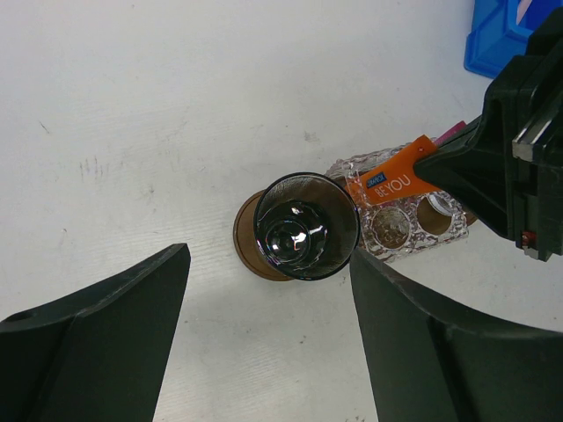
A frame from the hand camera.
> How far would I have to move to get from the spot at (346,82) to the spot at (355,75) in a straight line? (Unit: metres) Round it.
Looks like 0.02 metres.
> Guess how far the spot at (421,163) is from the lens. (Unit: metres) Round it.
About 0.23 metres from the camera.
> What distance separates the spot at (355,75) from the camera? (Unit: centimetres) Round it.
44 centimetres.
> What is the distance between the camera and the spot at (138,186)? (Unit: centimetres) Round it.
The depth is 38 centimetres.
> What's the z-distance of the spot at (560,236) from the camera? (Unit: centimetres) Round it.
About 15 centimetres from the camera.
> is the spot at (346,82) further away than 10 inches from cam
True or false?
true
